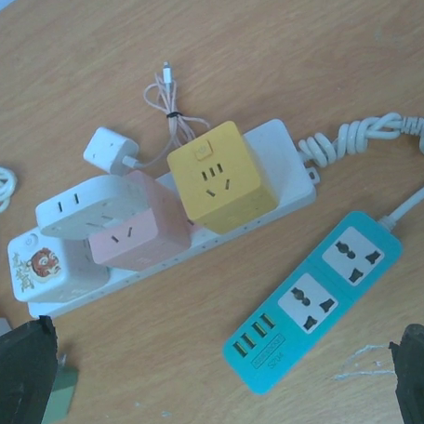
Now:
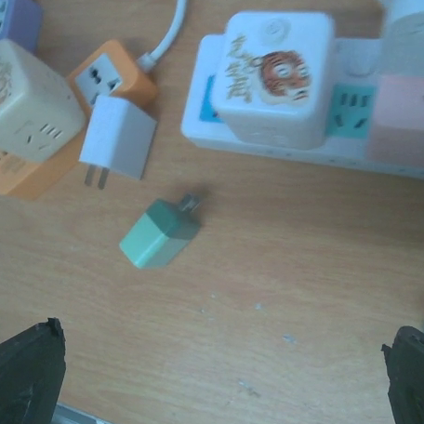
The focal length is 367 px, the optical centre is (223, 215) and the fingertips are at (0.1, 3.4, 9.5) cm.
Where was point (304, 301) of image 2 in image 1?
[162, 380]
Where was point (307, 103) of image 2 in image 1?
[62, 271]
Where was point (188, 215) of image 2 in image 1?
[63, 368]
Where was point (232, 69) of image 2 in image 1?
[19, 273]
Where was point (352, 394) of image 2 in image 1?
out of view
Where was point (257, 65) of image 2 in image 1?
[30, 265]
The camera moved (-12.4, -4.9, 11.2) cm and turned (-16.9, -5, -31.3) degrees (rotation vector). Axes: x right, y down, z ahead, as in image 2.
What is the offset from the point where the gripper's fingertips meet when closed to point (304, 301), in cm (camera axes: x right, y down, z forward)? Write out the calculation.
Same point in image 1: (162, 380)
Lens distortion: small
Without the rotation = (162, 380) rotated by (16.9, 5, 31.3) degrees = (154, 224)
Parallax in x = 154 - 304 = -150 px
Pixels from centre = 154 - 223 = -69 px
Depth = (focal length × move right - pixels from centre × move ahead) / parallax = (367 × (-12.4) - (-69) × 11.2) / (-150) = (-4550.8 - (-772.8)) / (-150) = -3778 / (-150) = 25.2 cm
Right of the camera = (x - centre x) × depth / focal length = (304 - 223) × 25.2 / 367 = 5.6 cm
Down from the camera = (y - centre y) × depth / focal length = (301 - 215) × 25.2 / 367 = 5.9 cm
From the fingertips = (right, down, depth) - fingertips = (5.6, 5.9, 25.2) - (0.1, 3.4, 9.5) = (5.5, 2.5, 15.7) cm
Between the fingers? no
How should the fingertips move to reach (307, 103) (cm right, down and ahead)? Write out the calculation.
Same point in image 1: (62, 271)
Lens distortion: small
Without the rotation = (62, 271) rotated by (16.9, 5, 31.3) degrees = (117, 84)
Parallax in x = 117 - 307 = -190 px
Pixels from centre = 117 - 223 = -106 px
Depth = (focal length × move right - pixels from centre × move ahead) / parallax = (367 × (-12.4) - (-106) × 11.2) / (-190) = (-4550.8 - (-1187.2)) / (-190) = -3363.6 / (-190) = 17.7 cm
Right of the camera = (x - centre x) × depth / focal length = (307 - 223) × 17.7 / 367 = 4.1 cm
Down from the camera = (y - centre y) × depth / focal length = (103 - 215) × 17.7 / 367 = -5.4 cm
From the fingertips = (right, down, depth) - fingertips = (4.1, -5.4, 17.7) - (0.1, 3.4, 9.5) = (4.0, -8.8, 8.2) cm
Between the fingers? no
